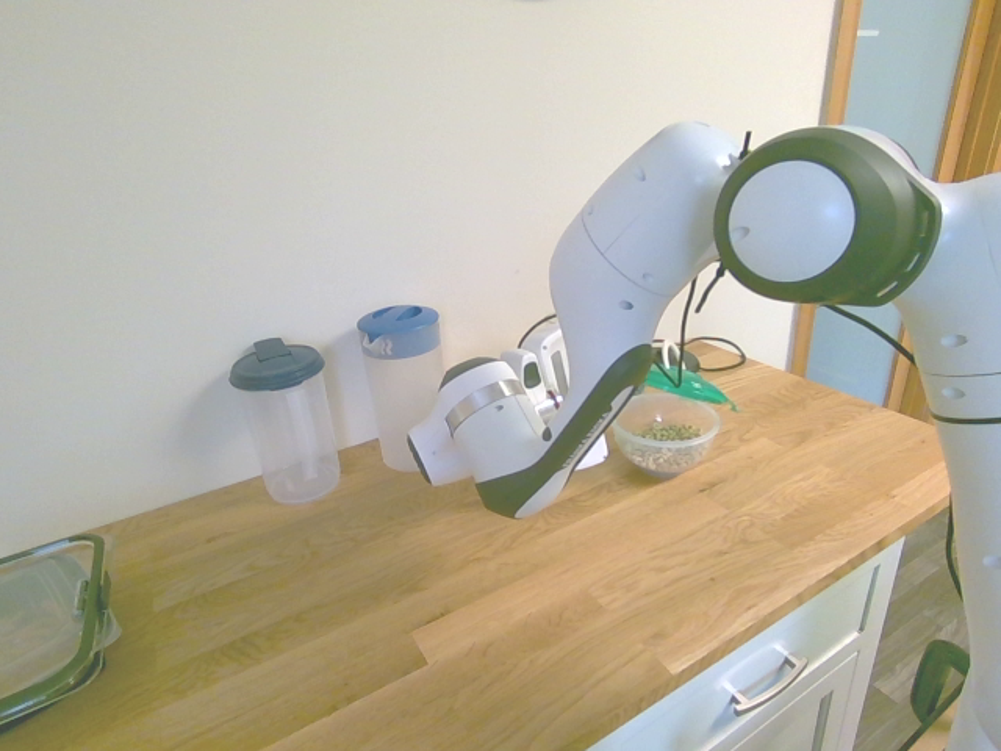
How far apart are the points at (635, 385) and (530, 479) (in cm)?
14.7
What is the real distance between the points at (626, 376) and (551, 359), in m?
0.271
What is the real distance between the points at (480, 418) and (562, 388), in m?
0.188
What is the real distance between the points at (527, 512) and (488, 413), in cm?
11.0
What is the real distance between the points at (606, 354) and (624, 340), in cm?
1.9
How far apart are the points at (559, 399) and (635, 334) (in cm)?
28.6
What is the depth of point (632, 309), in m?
0.502
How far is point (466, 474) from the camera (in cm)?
74.7
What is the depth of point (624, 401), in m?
0.568
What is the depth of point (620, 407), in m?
0.572
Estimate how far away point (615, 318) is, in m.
0.507
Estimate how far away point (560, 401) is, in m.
0.814
